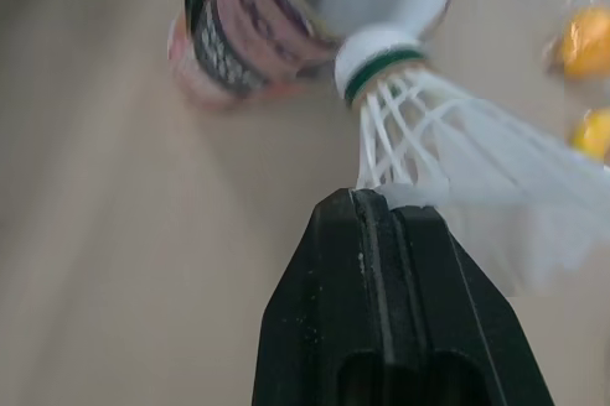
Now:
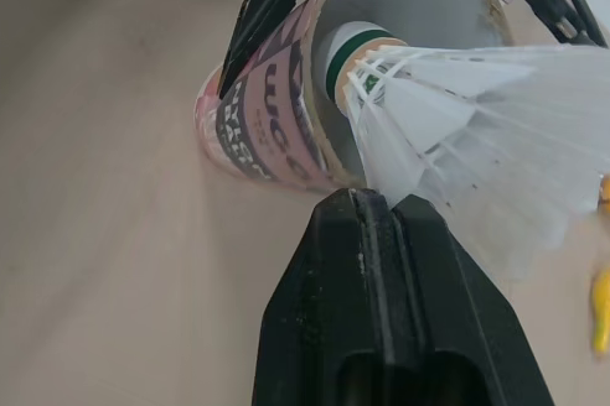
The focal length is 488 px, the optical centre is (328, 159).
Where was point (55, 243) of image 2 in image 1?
[82, 208]
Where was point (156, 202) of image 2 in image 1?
[159, 154]
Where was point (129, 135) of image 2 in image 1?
[115, 102]
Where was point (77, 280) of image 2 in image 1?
[113, 235]
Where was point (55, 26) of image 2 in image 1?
[12, 20]
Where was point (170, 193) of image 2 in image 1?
[169, 144]
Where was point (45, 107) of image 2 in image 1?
[30, 94]
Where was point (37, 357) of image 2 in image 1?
[102, 305]
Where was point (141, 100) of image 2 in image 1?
[115, 69]
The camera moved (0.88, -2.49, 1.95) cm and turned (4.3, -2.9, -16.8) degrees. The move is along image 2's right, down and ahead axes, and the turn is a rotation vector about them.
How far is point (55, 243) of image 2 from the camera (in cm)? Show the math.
Match in image 1: (82, 208)
Lens distortion: small
Without the rotation = (82, 208) rotated by (-4.3, 2.9, 16.8) degrees = (102, 175)
Disparity in y = 175 − 243 = -68 px
Pixels from centre = 175 − 159 = 16 px
Depth = (focal length × move down − pixels from centre × move ahead) ÷ disparity = (488 × (-2.49) − 16 × 1.95) ÷ (-68) = (-1215.12 − 31.2) ÷ (-68) = -1246.32 ÷ (-68) = 18.3 cm
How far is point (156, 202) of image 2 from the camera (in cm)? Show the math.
Match in image 1: (159, 154)
Lens distortion: small
Without the rotation = (159, 154) rotated by (-4.3, 2.9, 16.8) degrees = (189, 146)
Disparity in y = 146 − 202 = -56 px
Pixels from centre = 146 − 159 = -13 px
Depth = (focal length × move down − pixels from centre × move ahead) ÷ disparity = (488 × (-2.49) − (-13) × 1.95) ÷ (-56) = (-1215.12 − (-25.35)) ÷ (-56) = -1189.77 ÷ (-56) = 21.2 cm
